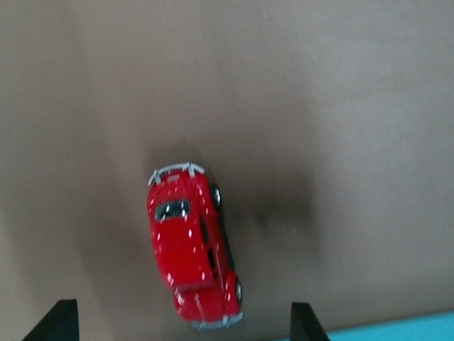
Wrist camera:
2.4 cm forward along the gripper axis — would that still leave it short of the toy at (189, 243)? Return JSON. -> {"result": true}
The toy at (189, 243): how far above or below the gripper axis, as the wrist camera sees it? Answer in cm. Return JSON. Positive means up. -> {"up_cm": 1.6}
